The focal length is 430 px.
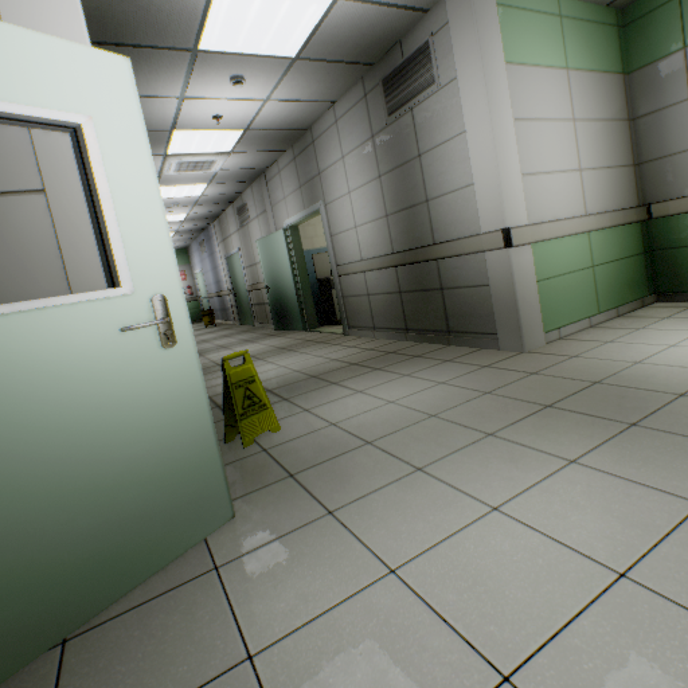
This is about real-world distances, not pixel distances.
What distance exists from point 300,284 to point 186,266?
12.5m

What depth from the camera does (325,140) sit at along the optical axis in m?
6.12

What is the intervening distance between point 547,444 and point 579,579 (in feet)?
3.03

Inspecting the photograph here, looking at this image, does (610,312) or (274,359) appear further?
(274,359)

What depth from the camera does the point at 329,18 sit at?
145 inches

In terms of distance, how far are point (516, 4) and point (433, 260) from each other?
96.9 inches

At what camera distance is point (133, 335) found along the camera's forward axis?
5.63 ft

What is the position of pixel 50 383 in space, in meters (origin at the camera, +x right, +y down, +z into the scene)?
(-0.98, 0.13, 1.50)

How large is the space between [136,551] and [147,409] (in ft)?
1.71

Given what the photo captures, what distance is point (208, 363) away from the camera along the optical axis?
6966 millimetres

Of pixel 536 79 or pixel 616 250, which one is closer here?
pixel 536 79

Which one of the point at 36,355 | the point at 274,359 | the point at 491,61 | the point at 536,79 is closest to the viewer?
the point at 36,355

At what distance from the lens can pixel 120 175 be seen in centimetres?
169

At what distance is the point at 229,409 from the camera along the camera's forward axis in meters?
3.10

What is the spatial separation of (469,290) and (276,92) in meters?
3.32

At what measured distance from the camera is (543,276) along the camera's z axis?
4.00m

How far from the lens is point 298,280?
8344 millimetres

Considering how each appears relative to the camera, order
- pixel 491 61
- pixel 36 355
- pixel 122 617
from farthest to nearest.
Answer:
pixel 491 61 > pixel 122 617 > pixel 36 355

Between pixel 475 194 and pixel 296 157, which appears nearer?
pixel 475 194

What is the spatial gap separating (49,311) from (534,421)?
2.36m

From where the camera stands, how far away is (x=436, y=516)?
178 centimetres

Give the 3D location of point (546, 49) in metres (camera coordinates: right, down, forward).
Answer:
(1.95, -2.84, 3.85)

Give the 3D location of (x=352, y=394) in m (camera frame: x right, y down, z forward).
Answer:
(0.08, 0.42, 3.70)
